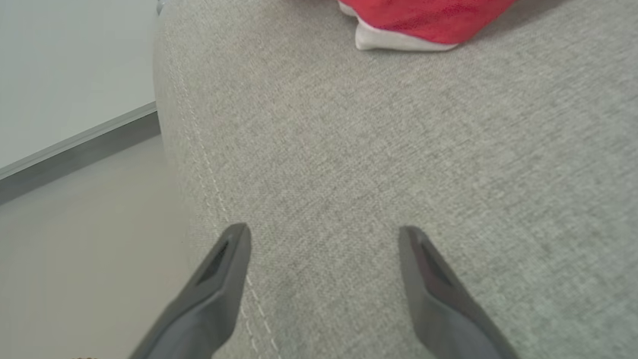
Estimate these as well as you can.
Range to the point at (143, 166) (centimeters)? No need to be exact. About 72 cm
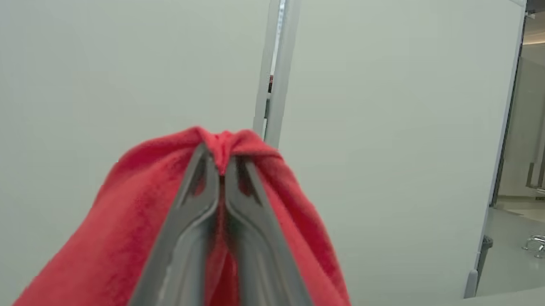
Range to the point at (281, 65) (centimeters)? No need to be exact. About 88 cm
